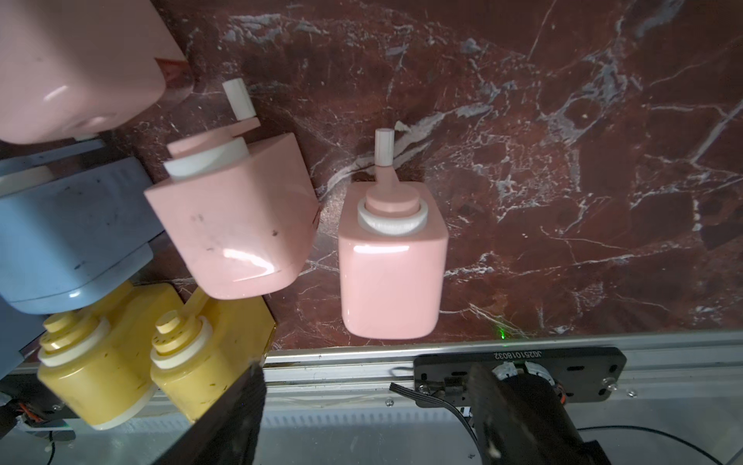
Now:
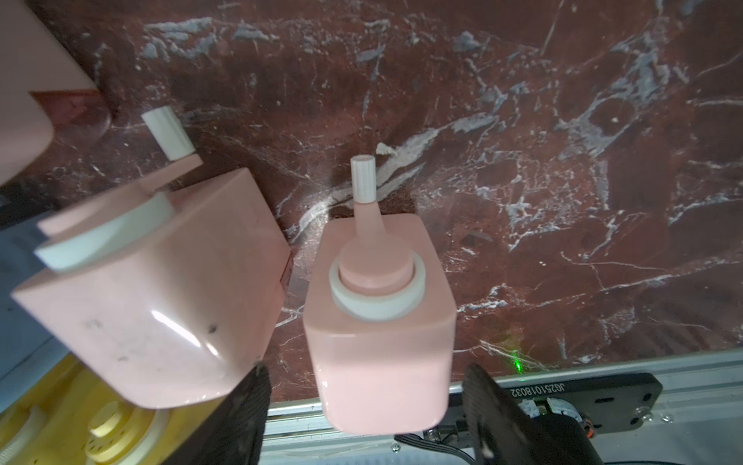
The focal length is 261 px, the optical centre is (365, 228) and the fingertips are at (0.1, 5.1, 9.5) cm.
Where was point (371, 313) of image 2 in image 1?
[388, 230]
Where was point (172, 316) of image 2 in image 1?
[251, 218]
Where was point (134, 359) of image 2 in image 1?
[218, 250]
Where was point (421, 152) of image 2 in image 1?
[430, 131]
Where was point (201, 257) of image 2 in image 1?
[269, 183]
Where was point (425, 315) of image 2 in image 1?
[427, 235]
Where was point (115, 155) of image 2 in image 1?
[189, 115]
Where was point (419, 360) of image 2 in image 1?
[420, 269]
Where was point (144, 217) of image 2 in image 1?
[233, 150]
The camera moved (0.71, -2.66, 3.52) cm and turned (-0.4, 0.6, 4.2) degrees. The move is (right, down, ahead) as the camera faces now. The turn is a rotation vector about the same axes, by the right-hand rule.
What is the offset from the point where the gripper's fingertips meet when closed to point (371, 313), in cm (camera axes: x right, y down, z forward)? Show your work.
Match in image 1: (388, 230)
Lens distortion: small
Corrected for the turn = (388, 230) rotated by (0.4, -0.6, -4.2) degrees = (385, 227)
Disparity in y = 227 - 313 = -86 px
Pixels from centre = 227 - 228 = -1 px
Depth = (focal length * move down - pixels from centre * move ahead) / disparity = (261 * (-2.66) - (-1) * 3.52) / (-86) = (-694.26 - (-3.52)) / (-86) = -690.74 / (-86) = 8.0 cm
Right of the camera: about 0.2 cm
Down from the camera: about 2.4 cm
Offset = (right, down, depth) - fingertips = (0.2, 2.4, 8.0) - (0.1, 5.1, 9.5) = (0.1, -2.7, -1.5) cm
Between the fingers? no
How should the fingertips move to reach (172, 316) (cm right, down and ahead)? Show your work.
Match in image 1: (251, 218)
Lens distortion: small
Corrected for the turn = (251, 218) rotated by (0.4, -0.6, -4.2) degrees = (247, 225)
Disparity in y = 225 - 316 = -91 px
Pixels from centre = 225 - 228 = -3 px
Depth = (focal length * move down - pixels from centre * move ahead) / disparity = (261 * (-2.66) - (-3) * 3.52) / (-91) = (-694.26 - (-10.56)) / (-91) = -683.7 / (-91) = 7.5 cm
Right of the camera = (x - centre x) * depth / focal length = (172 - 365) * 7.5 / 261 = -5.5 cm
Down from the camera = (y - centre y) * depth / focal length = (316 - 228) * 7.5 / 261 = 2.5 cm
Offset = (right, down, depth) - fingertips = (-5.5, 2.5, 7.5) - (0.1, 5.1, 9.5) = (-5.6, -2.6, -2.0) cm
Between the fingers? no
